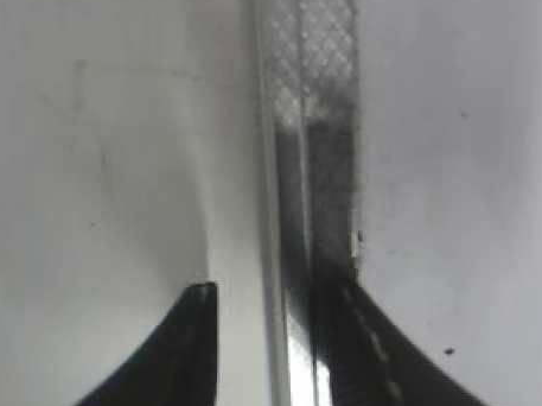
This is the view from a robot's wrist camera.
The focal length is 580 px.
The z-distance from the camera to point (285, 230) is 11.6 cm.
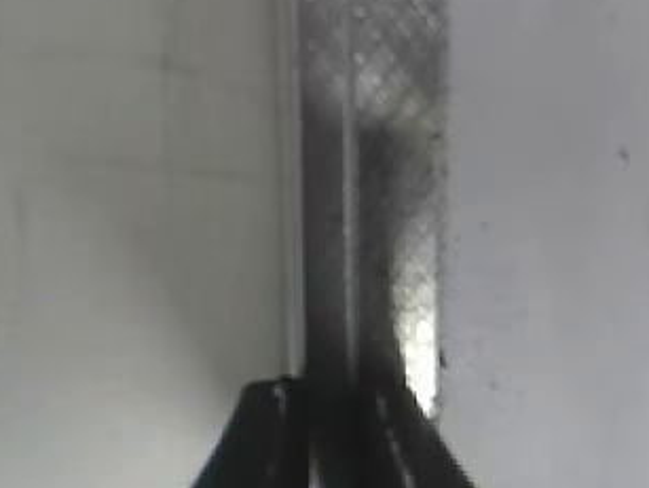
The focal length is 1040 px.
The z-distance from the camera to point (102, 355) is 11.7 cm.
